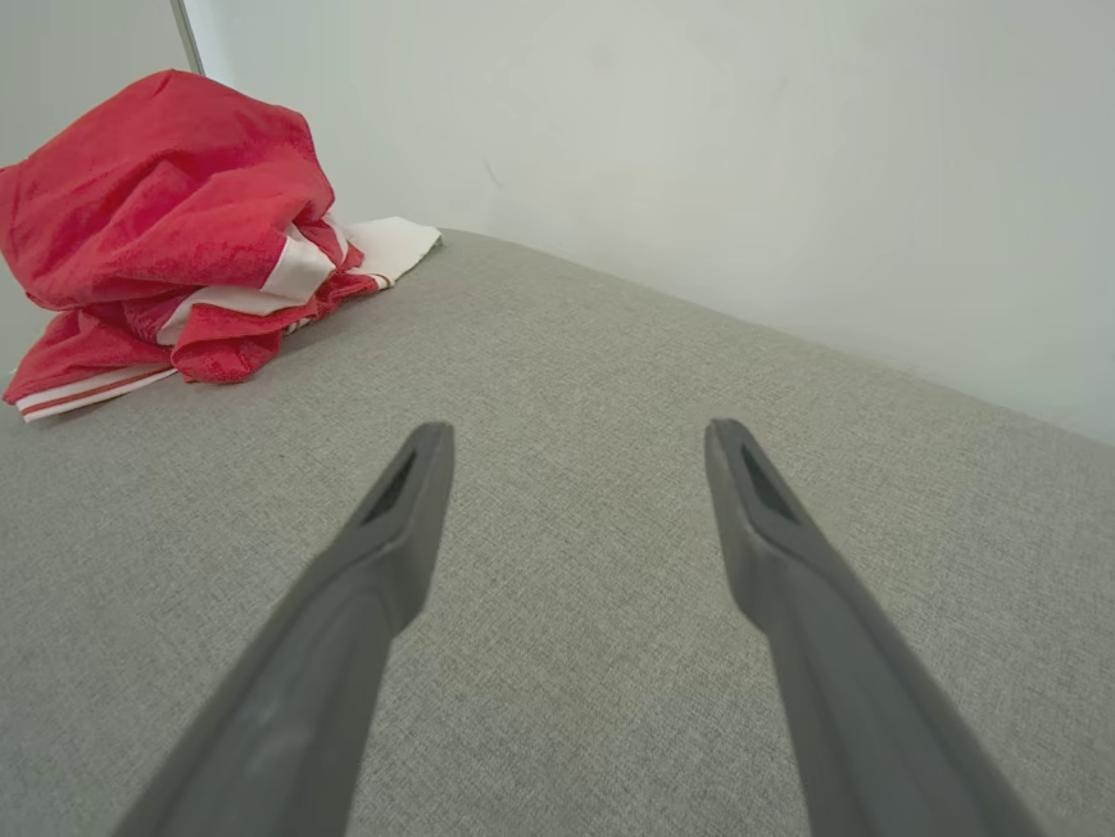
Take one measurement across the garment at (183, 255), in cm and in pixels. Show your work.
True span ≈ 16.7 cm
Opposite edges: (93, 108), (256, 372)
Span in the image = √((256 − 93)² + (372 − 108)²) = 310 px
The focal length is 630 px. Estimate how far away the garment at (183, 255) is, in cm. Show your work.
Distance = focal length × true span ÷ span in the image = 630 × 16.7 ÷ 310 = 33.9 cm
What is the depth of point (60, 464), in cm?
30.5
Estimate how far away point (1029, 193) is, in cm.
38.6
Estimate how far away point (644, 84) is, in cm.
51.2
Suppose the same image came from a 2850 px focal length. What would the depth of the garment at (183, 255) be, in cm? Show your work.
Distance = focal length × true span ÷ span in the image = 2850 × 16.7 ÷ 310 = 153.5 cm
